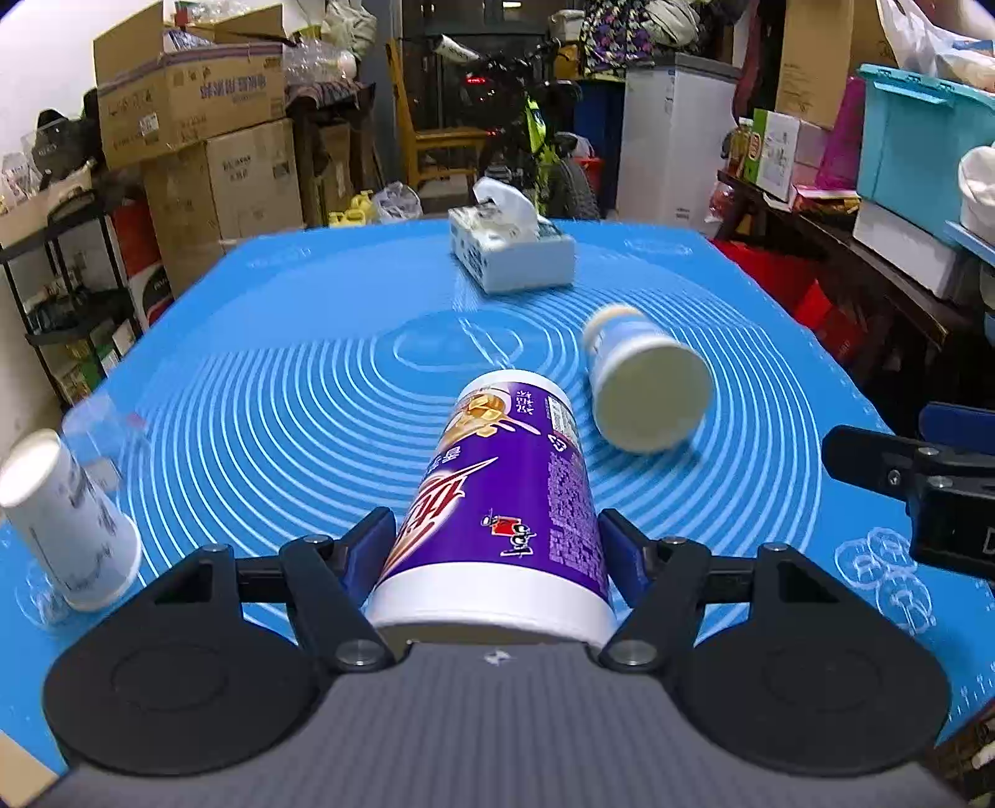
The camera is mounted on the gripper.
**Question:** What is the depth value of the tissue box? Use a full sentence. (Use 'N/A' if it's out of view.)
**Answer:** Looking through the camera, the tissue box is about 15.4 inches away.

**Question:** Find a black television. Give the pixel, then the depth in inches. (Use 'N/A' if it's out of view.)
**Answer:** N/A

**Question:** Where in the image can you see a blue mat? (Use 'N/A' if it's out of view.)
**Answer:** (280,373)

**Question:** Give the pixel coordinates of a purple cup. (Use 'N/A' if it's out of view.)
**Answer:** (504,491)

